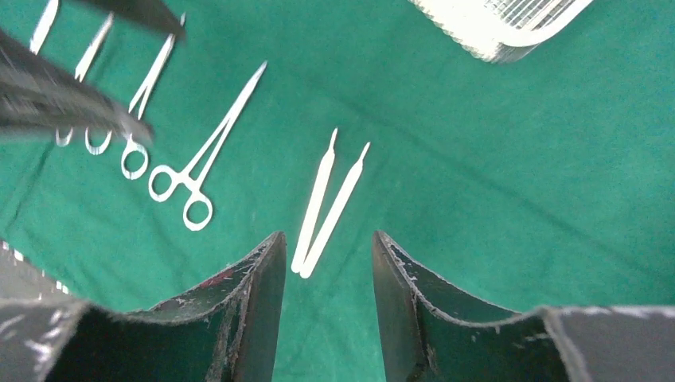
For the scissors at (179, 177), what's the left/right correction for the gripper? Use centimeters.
left: 14.4 cm

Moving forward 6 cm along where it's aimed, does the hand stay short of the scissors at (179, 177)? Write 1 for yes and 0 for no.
1

